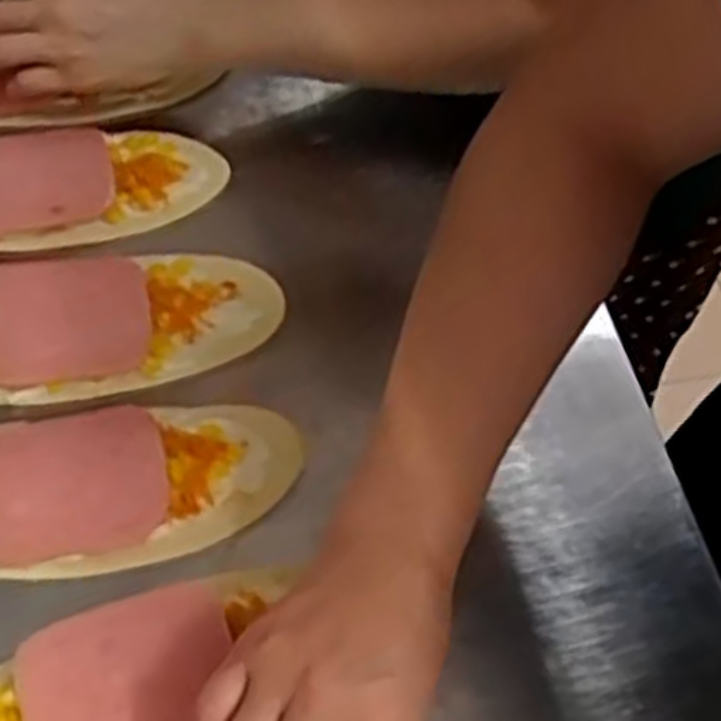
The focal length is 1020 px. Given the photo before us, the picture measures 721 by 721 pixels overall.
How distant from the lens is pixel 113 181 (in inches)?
23.26

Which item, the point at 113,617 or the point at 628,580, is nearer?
the point at 113,617

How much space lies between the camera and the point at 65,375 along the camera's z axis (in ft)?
1.744

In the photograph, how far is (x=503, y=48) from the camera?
0.561 meters

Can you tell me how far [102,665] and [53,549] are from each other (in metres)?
0.063

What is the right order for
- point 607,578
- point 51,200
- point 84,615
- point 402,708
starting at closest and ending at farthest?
point 402,708
point 84,615
point 607,578
point 51,200

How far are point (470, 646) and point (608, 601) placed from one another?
0.074 m

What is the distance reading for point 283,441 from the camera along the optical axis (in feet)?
1.751

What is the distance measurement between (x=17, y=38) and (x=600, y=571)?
0.435m

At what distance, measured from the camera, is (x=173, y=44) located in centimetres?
58.3

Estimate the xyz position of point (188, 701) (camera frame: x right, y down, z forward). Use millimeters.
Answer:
(-75, 149, 444)

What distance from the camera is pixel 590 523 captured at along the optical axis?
52.9 centimetres

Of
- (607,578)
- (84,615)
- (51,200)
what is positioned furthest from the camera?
(51,200)

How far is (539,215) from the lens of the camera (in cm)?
40.2

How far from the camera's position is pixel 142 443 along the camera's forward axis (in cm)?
49.8

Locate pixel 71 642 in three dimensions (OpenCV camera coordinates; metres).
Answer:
(-0.129, 0.126, 0.451)

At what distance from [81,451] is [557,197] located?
25.6cm

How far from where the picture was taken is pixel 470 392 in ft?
1.378

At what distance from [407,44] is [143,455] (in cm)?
26.5

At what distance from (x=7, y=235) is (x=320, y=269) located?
0.600 feet

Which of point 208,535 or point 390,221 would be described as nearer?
point 208,535

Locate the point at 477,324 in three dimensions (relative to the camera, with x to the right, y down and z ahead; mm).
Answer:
(46, -14, 413)

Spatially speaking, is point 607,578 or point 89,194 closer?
point 607,578
